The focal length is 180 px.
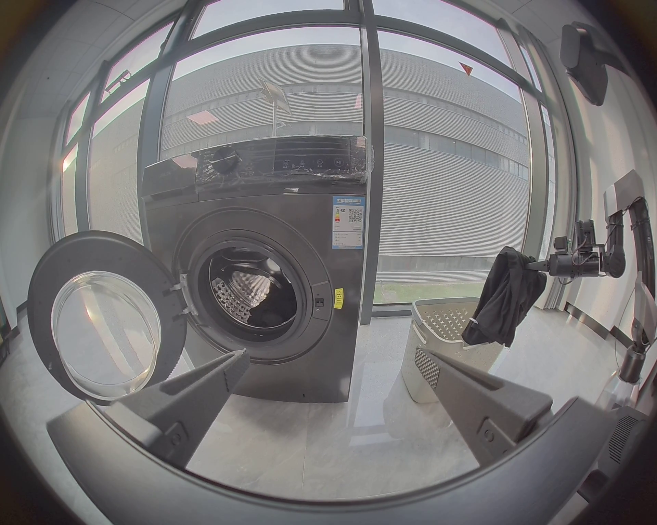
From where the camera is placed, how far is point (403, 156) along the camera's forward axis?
824mm

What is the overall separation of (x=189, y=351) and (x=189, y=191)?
0.531m

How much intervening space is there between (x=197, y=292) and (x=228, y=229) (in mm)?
209

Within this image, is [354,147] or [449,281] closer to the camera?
[354,147]

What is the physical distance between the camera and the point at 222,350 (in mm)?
472

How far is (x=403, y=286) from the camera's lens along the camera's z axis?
43.31 inches

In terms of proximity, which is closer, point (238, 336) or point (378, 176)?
point (238, 336)

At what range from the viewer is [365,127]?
2.624 feet

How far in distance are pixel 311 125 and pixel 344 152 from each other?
2.464 ft

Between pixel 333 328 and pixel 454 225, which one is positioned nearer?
pixel 333 328

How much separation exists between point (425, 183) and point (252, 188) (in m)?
0.920

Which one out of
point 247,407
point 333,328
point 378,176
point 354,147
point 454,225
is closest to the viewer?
point 354,147

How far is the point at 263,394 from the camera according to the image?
536 mm

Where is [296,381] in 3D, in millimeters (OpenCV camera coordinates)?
(-107, 392, 507)

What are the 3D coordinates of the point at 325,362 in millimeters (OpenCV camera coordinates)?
(-11, 294, 477)

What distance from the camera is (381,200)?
32.74 inches

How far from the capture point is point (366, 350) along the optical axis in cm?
83.5

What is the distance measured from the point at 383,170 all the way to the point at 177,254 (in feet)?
2.897

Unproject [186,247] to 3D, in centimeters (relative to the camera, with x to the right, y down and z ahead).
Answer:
(-36.2, -3.5, 37.7)

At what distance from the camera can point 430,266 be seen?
1.056 meters

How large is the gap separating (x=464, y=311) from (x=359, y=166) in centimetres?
75.1

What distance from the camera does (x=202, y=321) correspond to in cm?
45.0

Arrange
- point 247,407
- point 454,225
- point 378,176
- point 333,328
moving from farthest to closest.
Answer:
point 454,225
point 378,176
point 247,407
point 333,328
